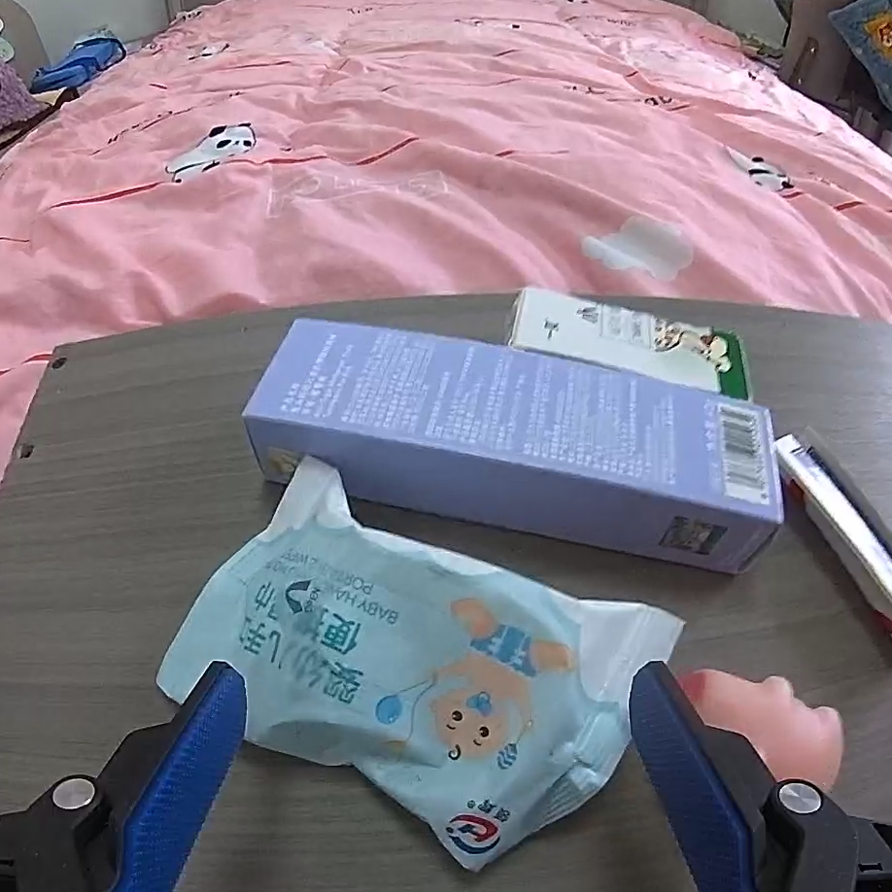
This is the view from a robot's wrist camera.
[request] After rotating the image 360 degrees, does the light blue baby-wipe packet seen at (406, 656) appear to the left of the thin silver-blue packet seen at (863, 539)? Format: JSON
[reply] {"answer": "yes"}
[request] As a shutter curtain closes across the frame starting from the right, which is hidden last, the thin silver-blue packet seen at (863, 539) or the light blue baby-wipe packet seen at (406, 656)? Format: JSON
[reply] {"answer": "the light blue baby-wipe packet"}
